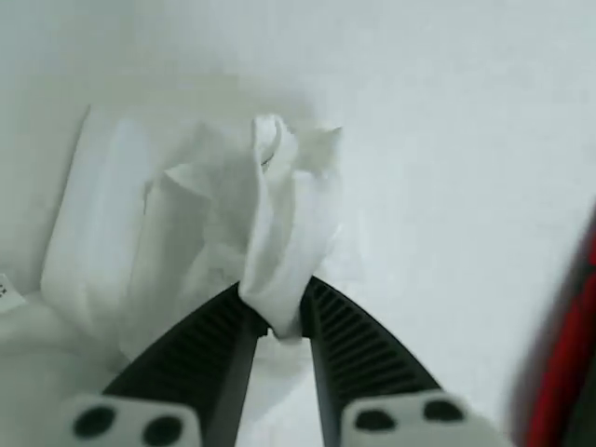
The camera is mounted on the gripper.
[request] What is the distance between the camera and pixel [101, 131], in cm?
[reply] Depth: 18.3 cm.
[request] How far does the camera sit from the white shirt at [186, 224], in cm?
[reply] It's about 16.7 cm away.
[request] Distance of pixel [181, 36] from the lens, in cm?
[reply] Approximately 18.5 cm.
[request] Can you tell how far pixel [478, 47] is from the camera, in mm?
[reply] Looks like 185 mm.
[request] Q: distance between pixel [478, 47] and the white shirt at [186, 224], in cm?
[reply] About 14.7 cm.
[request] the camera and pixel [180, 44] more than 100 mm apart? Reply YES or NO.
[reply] YES
